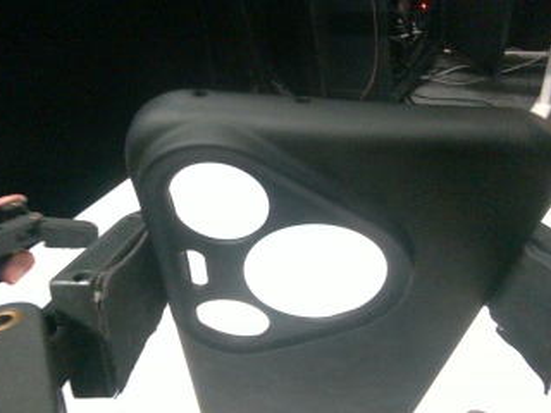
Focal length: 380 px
In camera coordinates, the black phone case at 350,258 has a depth of 72 mm.
In camera coordinates, the surface at 488,47 has a depth of 1526 mm.
In camera coordinates, the surface at 395,178 has a depth of 62 mm.
In camera coordinates, the surface at 107,93 has a depth of 1107 mm.
In camera coordinates, the surface at 174,236 has a depth of 72 mm.
